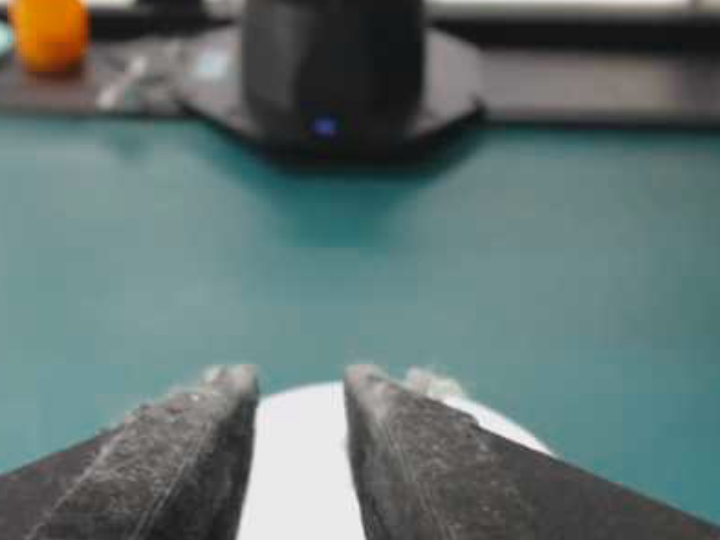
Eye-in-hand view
Checking: how far is pixel (187, 35) from the point located at (50, 17) in cm? Use a full sentence.
Answer: A straight line from pixel (187, 35) to the point located at (50, 17) would be 10.7 centimeters long.
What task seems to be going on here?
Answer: A gripper seems to be positioned over a round white object on a teal surface, though the exact task isn't clear.
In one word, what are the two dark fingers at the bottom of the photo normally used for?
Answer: Gripping
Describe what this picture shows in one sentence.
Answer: A gripper's two dark, worn fingers point over a round white object on a teal surface, with a black device and a small orange object blurred in the background.
